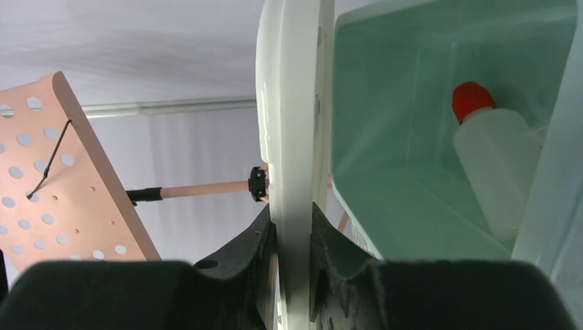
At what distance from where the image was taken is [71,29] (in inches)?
15.23

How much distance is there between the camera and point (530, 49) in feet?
0.83

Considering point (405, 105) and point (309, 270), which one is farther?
point (405, 105)

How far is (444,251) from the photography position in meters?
0.26

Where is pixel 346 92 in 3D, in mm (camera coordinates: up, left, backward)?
(91, -62, -357)

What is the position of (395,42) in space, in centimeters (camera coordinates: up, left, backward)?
(14.4, -11.5, -33.7)

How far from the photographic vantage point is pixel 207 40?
1.486 ft

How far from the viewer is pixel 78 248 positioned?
0.50m

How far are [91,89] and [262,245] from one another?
72.8cm

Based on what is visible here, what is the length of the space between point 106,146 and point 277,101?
34.60 inches

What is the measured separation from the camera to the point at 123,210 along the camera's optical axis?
46.4 centimetres

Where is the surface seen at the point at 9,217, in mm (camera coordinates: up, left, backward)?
(-79, 460, -475)

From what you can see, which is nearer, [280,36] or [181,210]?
[280,36]

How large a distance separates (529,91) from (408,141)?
145 millimetres

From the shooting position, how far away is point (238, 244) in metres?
0.09

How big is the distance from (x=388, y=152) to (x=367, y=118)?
56mm

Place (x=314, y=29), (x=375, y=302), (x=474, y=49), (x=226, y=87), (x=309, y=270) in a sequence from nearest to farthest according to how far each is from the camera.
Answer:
(x=375, y=302) → (x=314, y=29) → (x=309, y=270) → (x=474, y=49) → (x=226, y=87)

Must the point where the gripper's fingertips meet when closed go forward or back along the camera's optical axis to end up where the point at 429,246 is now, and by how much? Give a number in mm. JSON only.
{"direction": "forward", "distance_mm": 123}

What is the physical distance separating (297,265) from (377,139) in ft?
1.01

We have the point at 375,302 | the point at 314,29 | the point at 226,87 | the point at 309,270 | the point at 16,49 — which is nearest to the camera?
the point at 375,302

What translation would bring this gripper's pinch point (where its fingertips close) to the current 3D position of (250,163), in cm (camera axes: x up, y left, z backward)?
(3.3, 12.4, -70.3)

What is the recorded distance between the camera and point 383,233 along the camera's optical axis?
294 mm

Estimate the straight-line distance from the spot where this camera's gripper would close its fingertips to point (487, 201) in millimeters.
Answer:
201

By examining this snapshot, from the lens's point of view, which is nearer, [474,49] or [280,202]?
[280,202]

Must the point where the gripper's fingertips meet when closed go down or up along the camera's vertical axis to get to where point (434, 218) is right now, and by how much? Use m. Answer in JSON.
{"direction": "down", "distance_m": 0.033}

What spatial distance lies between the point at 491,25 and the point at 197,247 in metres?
0.80

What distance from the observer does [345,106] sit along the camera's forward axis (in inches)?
14.35
